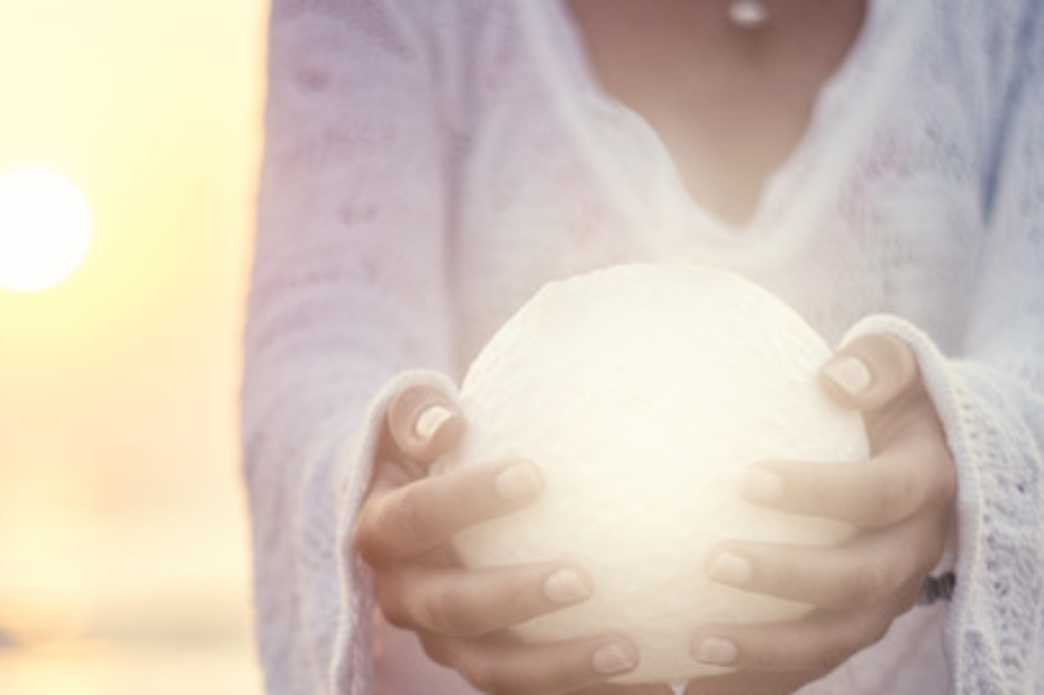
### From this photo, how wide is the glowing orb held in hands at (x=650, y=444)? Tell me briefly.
15.0 centimeters, roughly.

